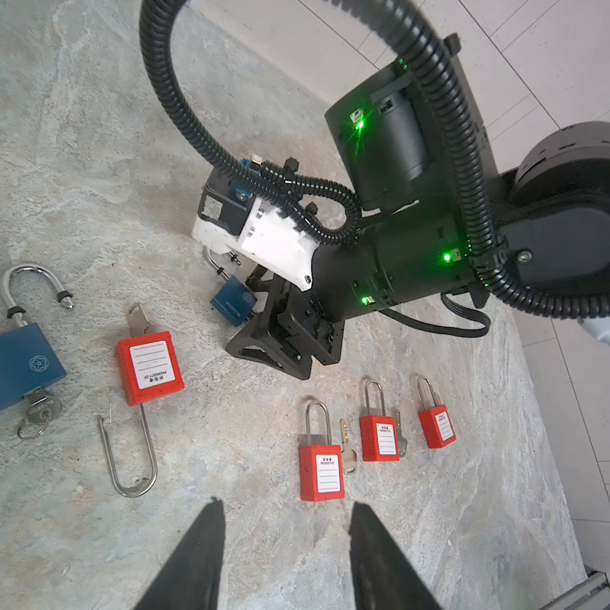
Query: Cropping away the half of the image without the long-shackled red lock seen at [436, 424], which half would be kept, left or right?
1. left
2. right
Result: 2
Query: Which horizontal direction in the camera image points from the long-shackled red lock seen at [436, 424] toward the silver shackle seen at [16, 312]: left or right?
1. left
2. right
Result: 1
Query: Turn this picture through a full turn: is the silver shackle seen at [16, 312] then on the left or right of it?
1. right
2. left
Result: 2
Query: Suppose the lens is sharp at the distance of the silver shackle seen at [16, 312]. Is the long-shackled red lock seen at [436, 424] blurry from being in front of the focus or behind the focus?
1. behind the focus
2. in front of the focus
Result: 1
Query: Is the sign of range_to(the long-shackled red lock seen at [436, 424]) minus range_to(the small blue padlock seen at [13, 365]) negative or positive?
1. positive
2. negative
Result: 1
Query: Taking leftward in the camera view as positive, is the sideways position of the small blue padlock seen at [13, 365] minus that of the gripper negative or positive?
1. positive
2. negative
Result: 1
